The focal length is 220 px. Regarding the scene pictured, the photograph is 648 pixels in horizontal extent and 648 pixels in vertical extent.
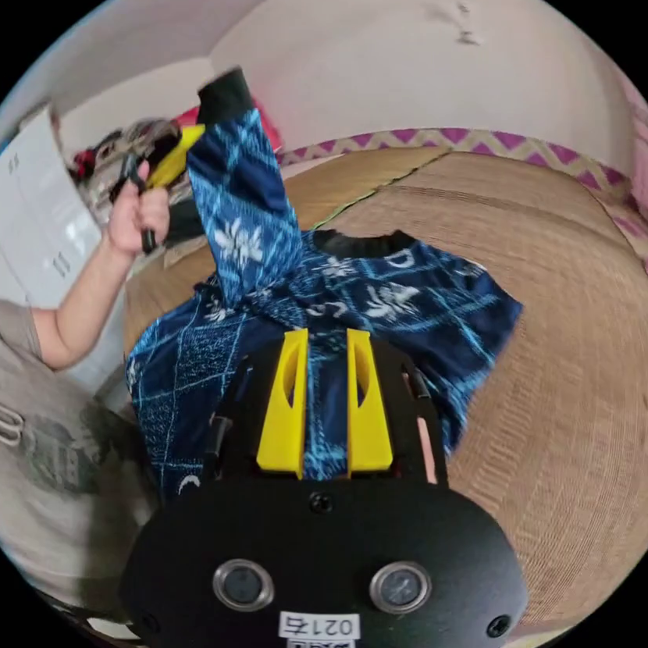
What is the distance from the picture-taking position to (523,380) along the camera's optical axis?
0.24m

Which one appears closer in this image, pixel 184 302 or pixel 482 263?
pixel 482 263

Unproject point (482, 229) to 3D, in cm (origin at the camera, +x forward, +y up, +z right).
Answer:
(50.1, 27.6, 44.8)

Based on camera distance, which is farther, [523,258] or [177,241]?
[177,241]

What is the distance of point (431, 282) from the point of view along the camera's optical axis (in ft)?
1.28

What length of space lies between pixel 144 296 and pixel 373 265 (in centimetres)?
100.7

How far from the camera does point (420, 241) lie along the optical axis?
0.47 meters

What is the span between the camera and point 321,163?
187.8 centimetres

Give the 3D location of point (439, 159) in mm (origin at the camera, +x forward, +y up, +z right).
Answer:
(1128, 1112, 763)

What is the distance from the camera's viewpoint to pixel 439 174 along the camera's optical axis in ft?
2.93

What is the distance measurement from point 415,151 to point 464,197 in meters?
1.20

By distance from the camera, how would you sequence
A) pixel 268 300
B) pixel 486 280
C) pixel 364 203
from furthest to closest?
pixel 364 203 > pixel 268 300 > pixel 486 280

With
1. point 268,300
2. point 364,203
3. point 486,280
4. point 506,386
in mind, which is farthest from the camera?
point 364,203

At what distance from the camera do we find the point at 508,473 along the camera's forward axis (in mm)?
174

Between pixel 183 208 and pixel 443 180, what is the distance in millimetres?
1239

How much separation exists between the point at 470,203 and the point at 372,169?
0.81m

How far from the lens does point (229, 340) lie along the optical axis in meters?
0.44

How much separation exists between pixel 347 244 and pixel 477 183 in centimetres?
79.5

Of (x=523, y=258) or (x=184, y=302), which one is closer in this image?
(x=523, y=258)

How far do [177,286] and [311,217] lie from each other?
0.58 metres

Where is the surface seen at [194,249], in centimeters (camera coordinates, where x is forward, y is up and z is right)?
(96.9, 37.5, -64.8)

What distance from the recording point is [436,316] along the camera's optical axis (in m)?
0.33

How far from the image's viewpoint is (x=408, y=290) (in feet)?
1.29
